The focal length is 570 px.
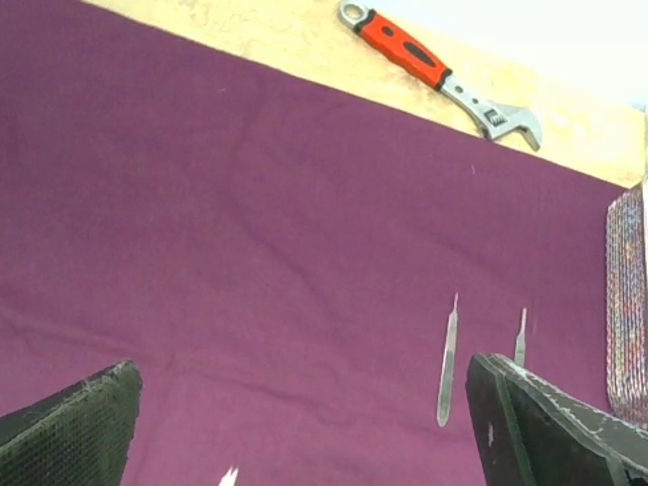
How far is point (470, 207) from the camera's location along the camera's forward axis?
1.831 ft

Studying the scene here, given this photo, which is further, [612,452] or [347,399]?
[347,399]

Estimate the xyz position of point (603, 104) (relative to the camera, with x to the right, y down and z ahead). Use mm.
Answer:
(325, -161, 656)

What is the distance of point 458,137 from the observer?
583 millimetres

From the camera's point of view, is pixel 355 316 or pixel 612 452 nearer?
pixel 612 452

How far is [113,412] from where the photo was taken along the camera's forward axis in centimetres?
12.5

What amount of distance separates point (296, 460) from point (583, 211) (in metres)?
0.386

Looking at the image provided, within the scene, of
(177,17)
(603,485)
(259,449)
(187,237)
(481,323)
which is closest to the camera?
(603,485)

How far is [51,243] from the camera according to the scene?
45.3 cm

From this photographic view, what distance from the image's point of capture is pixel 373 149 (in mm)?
555

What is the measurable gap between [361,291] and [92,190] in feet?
0.789

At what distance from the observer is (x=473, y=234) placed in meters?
0.548

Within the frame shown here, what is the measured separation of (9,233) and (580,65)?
0.602 meters

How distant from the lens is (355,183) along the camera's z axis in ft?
1.762

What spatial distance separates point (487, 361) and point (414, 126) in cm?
46.6

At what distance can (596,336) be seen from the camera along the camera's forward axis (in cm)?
54.2

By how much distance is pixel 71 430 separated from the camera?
0.104m

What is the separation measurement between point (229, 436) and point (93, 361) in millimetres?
116

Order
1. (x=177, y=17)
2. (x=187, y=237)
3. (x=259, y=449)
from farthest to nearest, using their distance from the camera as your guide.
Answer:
(x=177, y=17), (x=187, y=237), (x=259, y=449)

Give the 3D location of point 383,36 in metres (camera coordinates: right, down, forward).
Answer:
(0.061, -0.212, 0.595)

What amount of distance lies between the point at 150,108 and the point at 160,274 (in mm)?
154

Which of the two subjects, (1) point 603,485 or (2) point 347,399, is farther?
(2) point 347,399

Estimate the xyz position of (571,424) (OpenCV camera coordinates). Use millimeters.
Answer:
(41, 30, 92)
